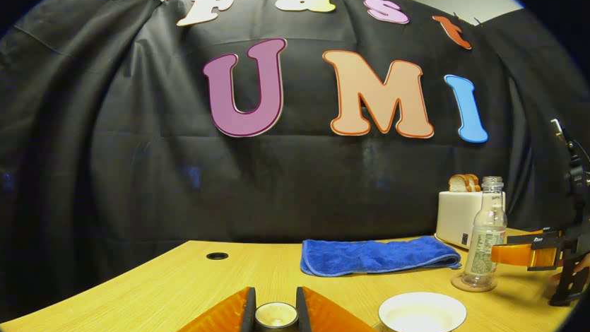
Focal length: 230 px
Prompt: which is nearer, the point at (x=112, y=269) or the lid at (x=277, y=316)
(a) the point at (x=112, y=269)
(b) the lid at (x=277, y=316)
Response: b

